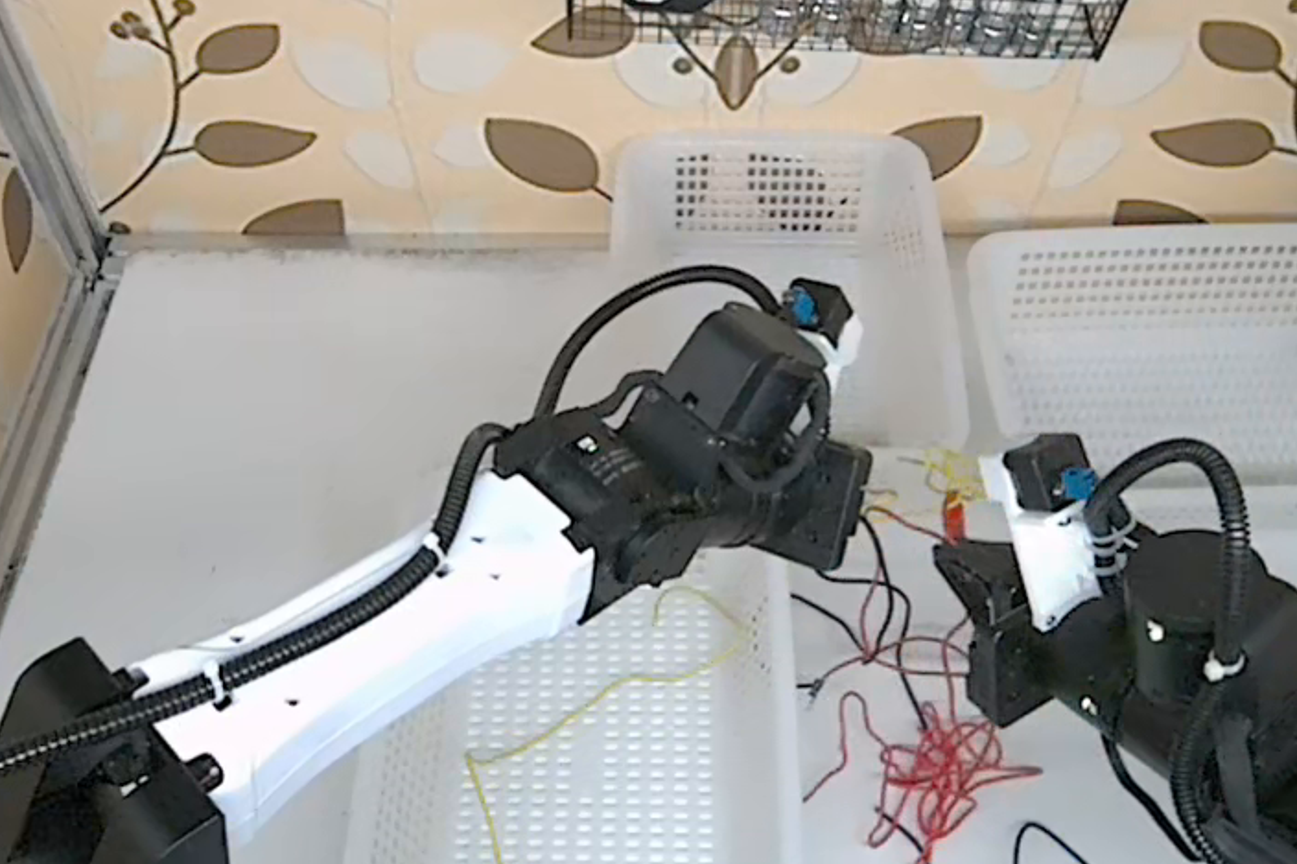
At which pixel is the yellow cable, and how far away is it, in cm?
(708, 665), 94.9 cm
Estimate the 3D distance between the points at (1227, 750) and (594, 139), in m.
0.768
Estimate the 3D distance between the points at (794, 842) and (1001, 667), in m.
0.196
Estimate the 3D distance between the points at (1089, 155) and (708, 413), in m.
0.711
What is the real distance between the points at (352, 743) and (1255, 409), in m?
0.867
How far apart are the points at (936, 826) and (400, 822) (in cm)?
34.4
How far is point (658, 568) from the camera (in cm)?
59.1
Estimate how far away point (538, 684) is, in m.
0.956
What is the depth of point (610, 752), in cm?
92.3
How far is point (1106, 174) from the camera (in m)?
1.198
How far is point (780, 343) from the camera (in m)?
0.603
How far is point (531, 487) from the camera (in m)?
0.564
